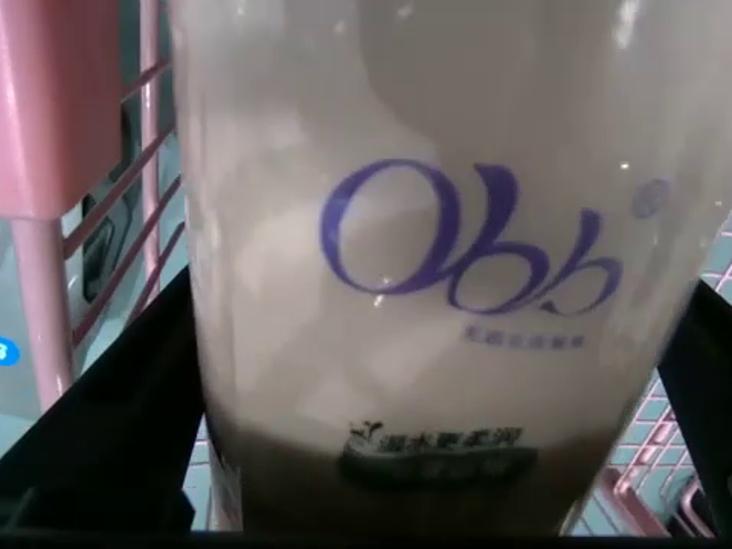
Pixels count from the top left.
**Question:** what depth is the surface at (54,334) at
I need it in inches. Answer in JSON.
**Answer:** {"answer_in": 3.7}

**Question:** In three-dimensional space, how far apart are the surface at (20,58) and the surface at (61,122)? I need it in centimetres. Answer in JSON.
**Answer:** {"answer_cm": 0.9}

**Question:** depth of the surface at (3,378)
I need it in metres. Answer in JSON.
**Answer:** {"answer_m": 0.665}

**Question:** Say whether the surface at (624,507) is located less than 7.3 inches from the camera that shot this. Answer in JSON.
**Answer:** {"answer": false}

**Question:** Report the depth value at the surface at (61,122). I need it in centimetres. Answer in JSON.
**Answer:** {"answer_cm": 7.4}

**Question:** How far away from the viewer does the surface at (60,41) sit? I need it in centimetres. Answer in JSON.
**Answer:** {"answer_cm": 7.0}

